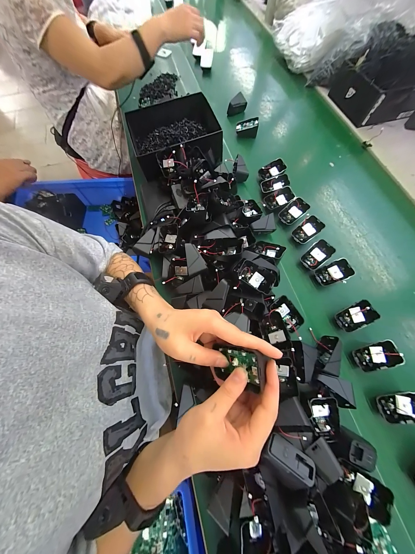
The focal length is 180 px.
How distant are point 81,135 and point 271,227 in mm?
865

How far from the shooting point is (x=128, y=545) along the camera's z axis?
229mm

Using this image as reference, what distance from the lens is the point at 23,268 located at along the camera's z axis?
0.597 ft

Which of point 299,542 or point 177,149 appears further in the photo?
point 177,149

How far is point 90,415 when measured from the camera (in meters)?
0.185

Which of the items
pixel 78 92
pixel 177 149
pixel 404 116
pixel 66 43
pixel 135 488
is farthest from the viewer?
pixel 78 92

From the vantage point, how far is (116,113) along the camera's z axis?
76.4cm

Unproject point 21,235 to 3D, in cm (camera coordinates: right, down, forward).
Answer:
(-20.0, -4.4, 19.8)

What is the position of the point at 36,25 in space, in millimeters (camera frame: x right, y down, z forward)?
(-449, -658, 484)

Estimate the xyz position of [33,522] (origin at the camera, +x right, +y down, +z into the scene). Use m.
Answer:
(-0.124, 0.175, 0.131)

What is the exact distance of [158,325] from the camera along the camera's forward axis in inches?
8.81

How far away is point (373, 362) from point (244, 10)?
5.576 feet

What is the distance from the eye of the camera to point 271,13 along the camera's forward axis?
84.0 centimetres

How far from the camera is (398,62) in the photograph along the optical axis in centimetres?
50.8

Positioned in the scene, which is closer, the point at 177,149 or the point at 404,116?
the point at 177,149

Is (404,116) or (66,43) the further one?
(404,116)

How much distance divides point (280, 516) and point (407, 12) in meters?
1.281

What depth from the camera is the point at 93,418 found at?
18.6cm

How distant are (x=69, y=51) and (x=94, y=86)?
0.178 meters

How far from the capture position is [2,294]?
156 mm

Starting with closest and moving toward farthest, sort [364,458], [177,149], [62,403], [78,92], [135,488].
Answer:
[62,403] < [135,488] < [364,458] < [177,149] < [78,92]

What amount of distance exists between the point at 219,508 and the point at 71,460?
9.84 inches

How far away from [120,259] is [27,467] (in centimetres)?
26.7
